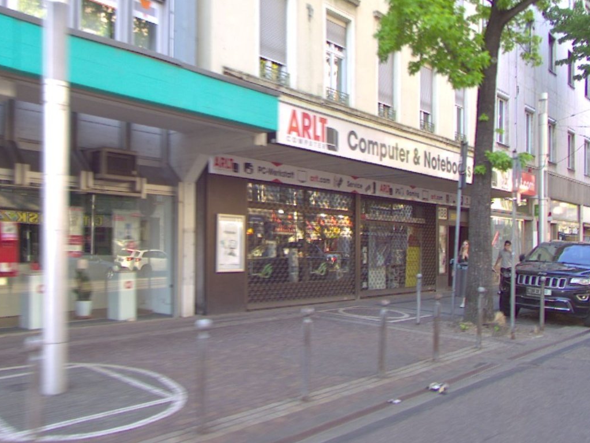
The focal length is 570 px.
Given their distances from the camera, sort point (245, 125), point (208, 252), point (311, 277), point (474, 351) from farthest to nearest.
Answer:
point (311, 277), point (208, 252), point (245, 125), point (474, 351)

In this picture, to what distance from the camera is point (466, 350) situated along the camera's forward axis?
8.94 metres

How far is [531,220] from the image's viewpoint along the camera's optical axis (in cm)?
2776

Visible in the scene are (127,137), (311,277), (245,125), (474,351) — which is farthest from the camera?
(311,277)

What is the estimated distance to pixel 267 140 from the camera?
1063cm

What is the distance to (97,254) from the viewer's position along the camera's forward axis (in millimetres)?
12126

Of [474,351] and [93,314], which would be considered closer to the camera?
[474,351]

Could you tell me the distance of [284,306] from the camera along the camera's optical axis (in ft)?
42.5

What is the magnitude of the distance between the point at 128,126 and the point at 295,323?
187 inches

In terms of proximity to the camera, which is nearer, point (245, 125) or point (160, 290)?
point (245, 125)

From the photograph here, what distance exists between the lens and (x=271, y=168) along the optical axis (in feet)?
42.6

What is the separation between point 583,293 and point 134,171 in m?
9.43

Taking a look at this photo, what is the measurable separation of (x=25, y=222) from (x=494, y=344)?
11995mm

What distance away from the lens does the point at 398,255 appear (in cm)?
1885

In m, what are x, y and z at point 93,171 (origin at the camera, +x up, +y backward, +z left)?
(0.85, -9.66, 3.53)

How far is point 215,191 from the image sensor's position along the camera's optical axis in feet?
38.1

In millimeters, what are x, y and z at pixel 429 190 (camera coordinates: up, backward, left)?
(935, -19141, -4164)

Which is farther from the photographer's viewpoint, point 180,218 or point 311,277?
point 311,277

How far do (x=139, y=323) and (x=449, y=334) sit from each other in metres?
5.33

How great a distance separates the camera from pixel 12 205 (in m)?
15.4

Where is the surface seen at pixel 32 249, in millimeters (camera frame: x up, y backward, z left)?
(-523, -10906, 5304)

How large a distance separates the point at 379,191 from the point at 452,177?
77.4 inches

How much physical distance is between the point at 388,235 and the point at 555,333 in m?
7.07
